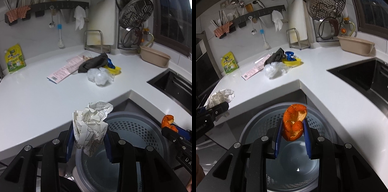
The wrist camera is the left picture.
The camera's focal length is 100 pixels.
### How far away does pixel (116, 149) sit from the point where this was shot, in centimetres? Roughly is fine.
7

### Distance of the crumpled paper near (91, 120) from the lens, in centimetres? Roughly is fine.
10

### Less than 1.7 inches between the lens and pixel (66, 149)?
no

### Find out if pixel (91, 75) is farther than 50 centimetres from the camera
no

